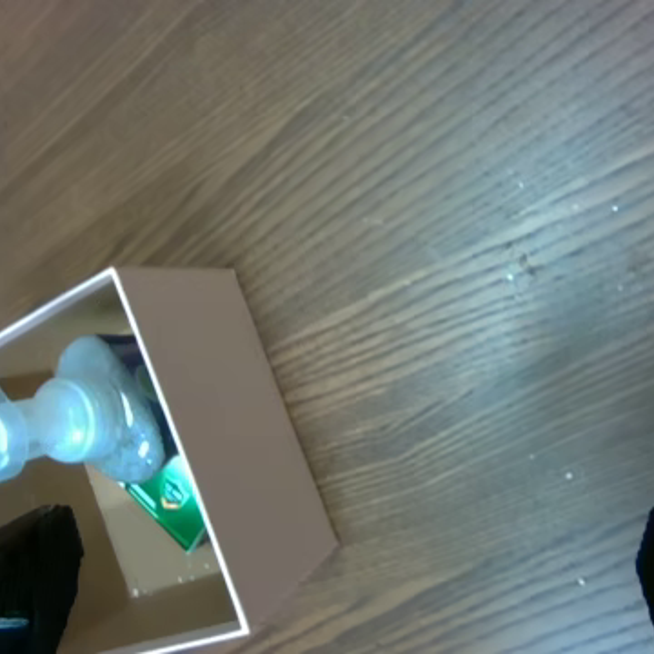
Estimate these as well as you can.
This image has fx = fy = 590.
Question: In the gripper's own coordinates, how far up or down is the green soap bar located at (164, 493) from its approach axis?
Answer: Down: 18.3 cm.

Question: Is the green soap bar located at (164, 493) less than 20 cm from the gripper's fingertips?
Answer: Nope.

